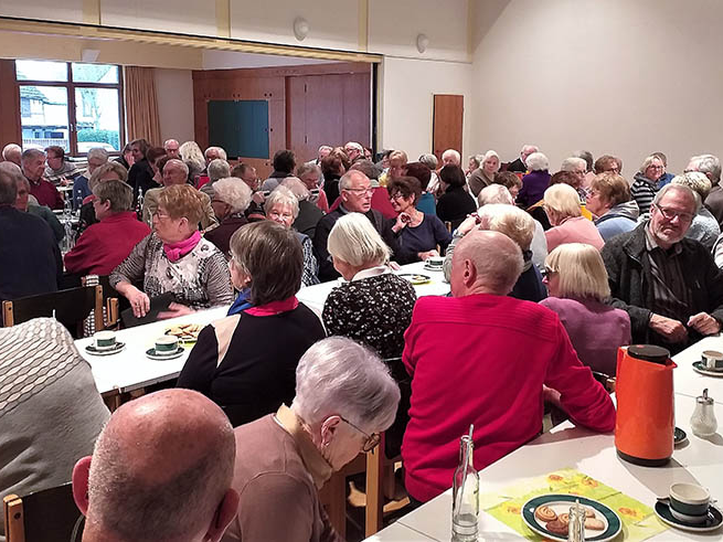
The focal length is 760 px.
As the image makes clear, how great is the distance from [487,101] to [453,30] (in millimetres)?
1312

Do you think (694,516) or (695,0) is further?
(695,0)

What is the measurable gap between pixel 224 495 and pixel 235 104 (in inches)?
580

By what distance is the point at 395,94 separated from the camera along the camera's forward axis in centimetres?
1177

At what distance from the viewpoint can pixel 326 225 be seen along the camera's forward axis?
5487 mm

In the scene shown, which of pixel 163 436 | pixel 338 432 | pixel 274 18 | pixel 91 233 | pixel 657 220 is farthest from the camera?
pixel 274 18

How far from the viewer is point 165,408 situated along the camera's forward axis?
103 centimetres

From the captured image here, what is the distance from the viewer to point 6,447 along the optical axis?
1.98m

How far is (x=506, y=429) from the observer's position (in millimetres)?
2429

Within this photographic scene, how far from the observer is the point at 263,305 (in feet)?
8.84

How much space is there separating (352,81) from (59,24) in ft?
19.0

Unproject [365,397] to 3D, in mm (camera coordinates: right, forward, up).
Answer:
(10, 1793, -299)

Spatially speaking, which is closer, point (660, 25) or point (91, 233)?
point (91, 233)

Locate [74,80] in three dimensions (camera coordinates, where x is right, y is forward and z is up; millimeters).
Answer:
(-5480, 14511, 3646)

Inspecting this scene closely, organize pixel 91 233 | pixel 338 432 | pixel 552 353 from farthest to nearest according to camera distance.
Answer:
pixel 91 233
pixel 552 353
pixel 338 432

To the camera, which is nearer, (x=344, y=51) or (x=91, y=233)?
(x=91, y=233)

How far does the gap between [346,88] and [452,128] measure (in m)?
1.90

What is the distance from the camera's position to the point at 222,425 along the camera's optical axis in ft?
3.48

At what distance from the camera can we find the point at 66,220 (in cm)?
752

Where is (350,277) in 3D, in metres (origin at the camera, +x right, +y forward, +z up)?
(-0.05, 3.56, -0.03)

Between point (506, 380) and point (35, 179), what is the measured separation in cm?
695

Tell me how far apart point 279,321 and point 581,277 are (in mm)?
1232

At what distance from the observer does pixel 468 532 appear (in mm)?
1801
